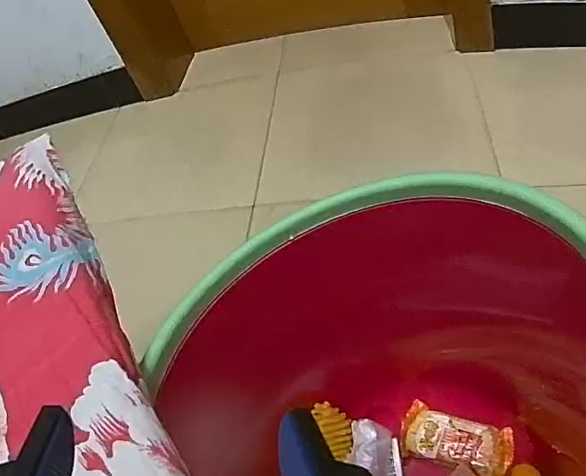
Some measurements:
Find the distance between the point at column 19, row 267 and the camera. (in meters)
0.28 m
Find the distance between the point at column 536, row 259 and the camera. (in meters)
0.25 m
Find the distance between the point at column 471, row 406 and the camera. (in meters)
0.40 m
